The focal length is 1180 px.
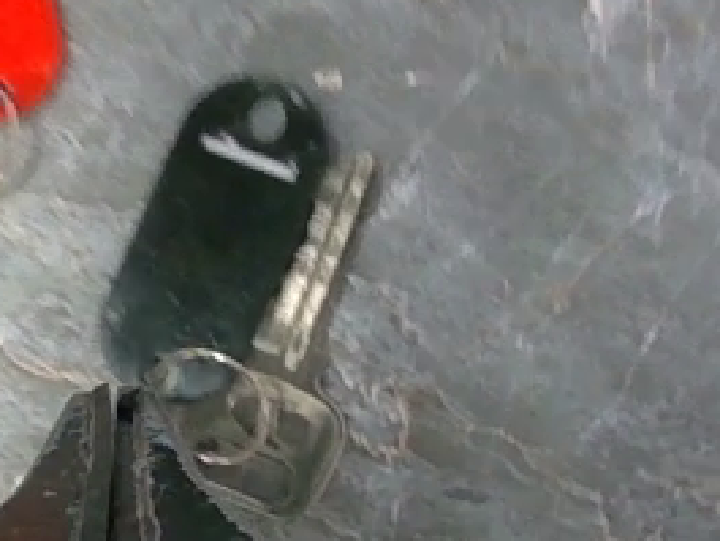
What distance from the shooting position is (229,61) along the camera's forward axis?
6.71 inches

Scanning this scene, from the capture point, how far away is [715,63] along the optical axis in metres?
0.173

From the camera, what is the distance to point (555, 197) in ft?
0.563

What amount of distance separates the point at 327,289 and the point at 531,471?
0.038 m

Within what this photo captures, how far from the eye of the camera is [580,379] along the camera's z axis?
171 millimetres

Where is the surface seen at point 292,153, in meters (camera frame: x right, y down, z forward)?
(-0.010, -0.017, 0.169)

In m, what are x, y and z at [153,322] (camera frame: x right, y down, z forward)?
(-0.030, 0.007, 0.168)

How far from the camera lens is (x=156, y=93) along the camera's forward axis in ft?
0.557

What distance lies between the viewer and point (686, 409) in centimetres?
17.1

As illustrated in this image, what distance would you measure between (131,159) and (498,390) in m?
0.062

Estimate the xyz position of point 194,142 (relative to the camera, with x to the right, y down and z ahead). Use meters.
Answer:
(-0.024, -0.018, 0.169)

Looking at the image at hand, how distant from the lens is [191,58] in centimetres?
17.0

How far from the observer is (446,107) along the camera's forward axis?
0.171m

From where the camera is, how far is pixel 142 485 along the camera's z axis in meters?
0.107

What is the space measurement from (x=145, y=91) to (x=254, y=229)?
2.6cm

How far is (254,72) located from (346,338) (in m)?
0.041

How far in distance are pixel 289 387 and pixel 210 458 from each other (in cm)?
1.5

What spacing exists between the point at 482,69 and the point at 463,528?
0.064 metres
